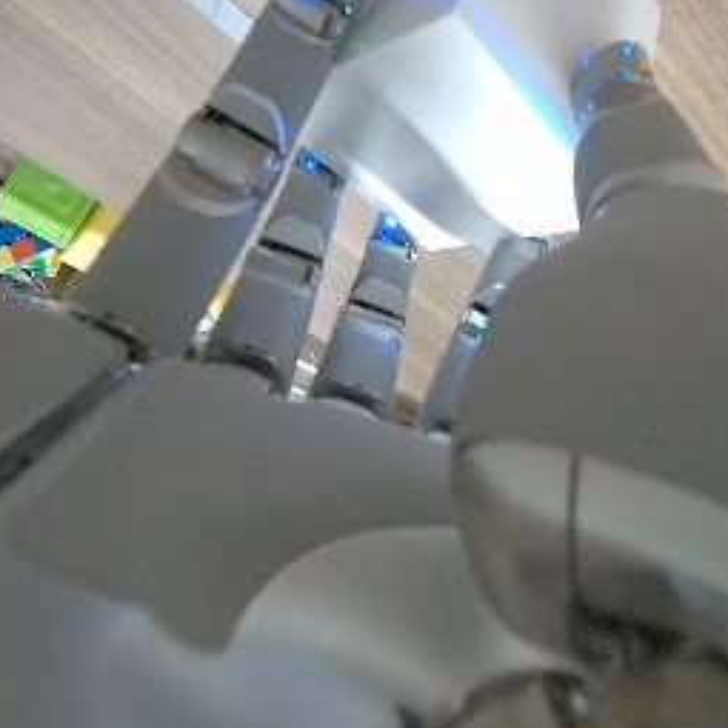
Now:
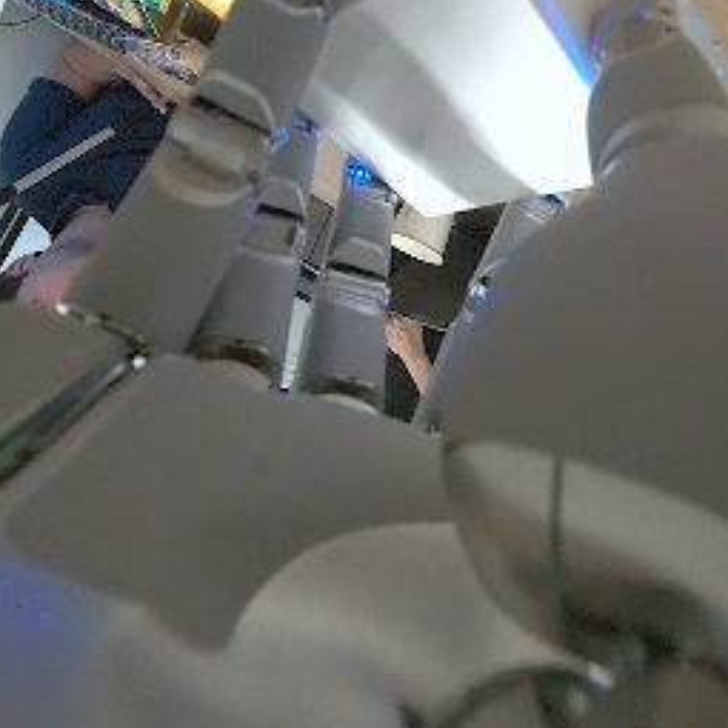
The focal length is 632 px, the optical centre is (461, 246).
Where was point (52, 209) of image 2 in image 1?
out of view
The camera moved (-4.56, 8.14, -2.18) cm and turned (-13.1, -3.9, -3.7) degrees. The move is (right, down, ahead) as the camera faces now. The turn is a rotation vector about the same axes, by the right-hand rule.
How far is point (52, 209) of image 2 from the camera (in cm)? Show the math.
In image 1: out of view, so can't triangulate
Depth by eye ≈ 125.9 cm
